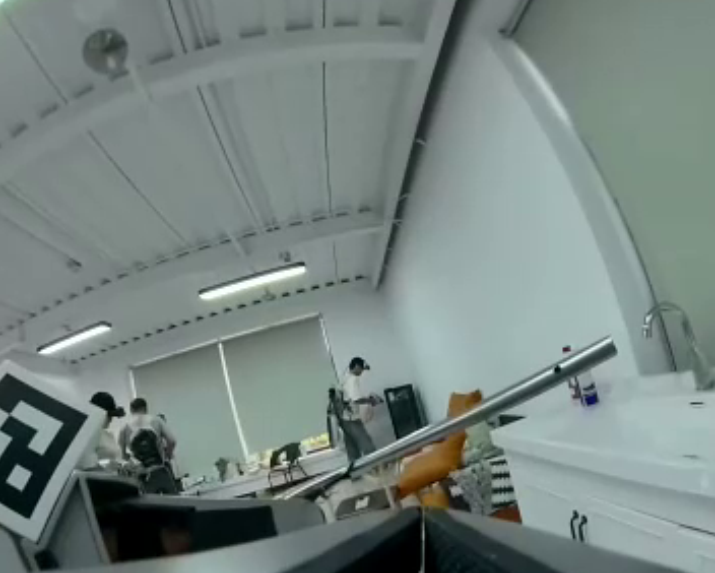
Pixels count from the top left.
[request] Tell me the distance from the viewpoint to the surface at 297,181. Measure in centimetres. Round it. Say it as you would aloud.
[reply] Two hundred seventy-six centimetres
[request] What's the distance to the surface at 169,405 from the camera position, in centimetres? Round it. Say it as you would aloud.
[reply] Four hundred forty-seven centimetres
[request] How far away does the surface at 250,466 sit from the point where this was shot, in centimetres? Round it. Say it as you would aloud.
[reply] Four hundred fifteen centimetres
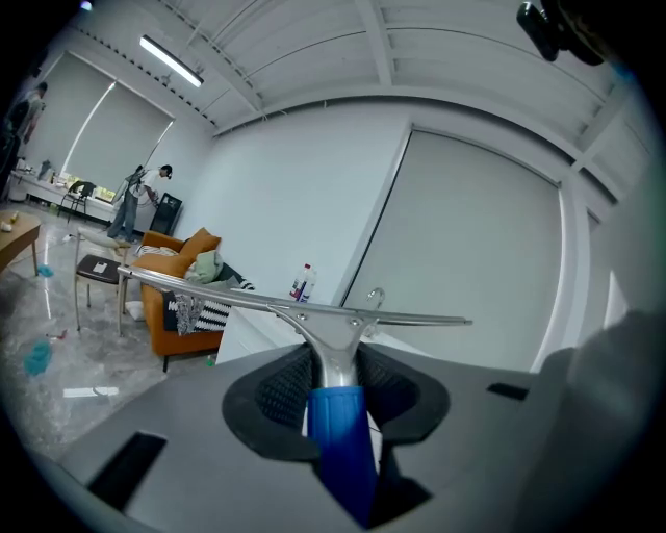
[request] Tell me the distance from the viewpoint to the surface at 344,167. Measure in centimetres. Round it. Say it as you would aloud.
[reply] One hundred ten centimetres
[request] What's the distance to the blade at 312,308 from the camera position, in centimetres? Round it. Say it as you would aloud.
[reply] Twelve centimetres
[request] How far away does the surface at 405,300 sit from the point where this was shot, in centimetres? Round it. Say it as you would aloud.
[reply] Ninety-five centimetres
